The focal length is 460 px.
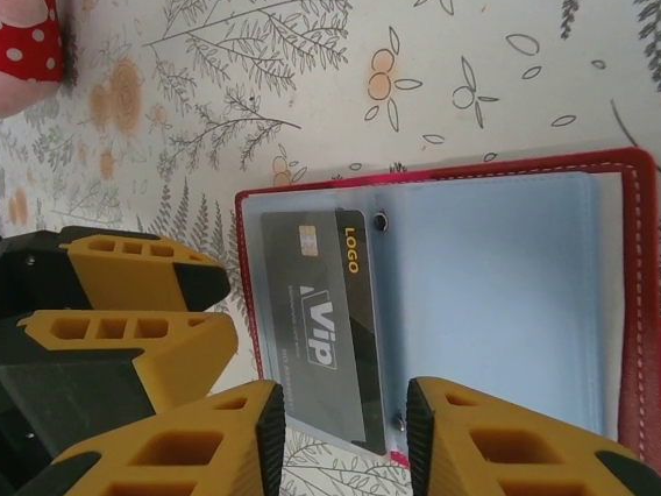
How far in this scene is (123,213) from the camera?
308 mm

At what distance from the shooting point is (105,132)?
0.309 m

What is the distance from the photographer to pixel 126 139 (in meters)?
0.290

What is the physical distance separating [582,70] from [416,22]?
0.174ft

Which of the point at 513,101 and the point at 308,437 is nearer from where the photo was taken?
the point at 513,101

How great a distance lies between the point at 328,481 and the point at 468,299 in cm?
11.7

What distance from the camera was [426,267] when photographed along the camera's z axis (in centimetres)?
14.3

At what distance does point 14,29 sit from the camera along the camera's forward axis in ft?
0.957

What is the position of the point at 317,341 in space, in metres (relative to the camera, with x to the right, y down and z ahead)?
(-0.005, 0.035, 0.173)

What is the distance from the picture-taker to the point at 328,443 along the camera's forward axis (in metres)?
0.184

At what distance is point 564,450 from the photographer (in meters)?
0.063

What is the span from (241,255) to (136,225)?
0.393 feet

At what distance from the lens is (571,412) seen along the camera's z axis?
120mm

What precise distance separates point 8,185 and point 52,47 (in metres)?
0.261

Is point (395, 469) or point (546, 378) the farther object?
point (395, 469)

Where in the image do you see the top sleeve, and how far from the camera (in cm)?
(319, 317), 16.9 cm

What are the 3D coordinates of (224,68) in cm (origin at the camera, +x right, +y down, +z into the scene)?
(-4.9, -8.3, 20.9)

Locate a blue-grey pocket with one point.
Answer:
[499,293]
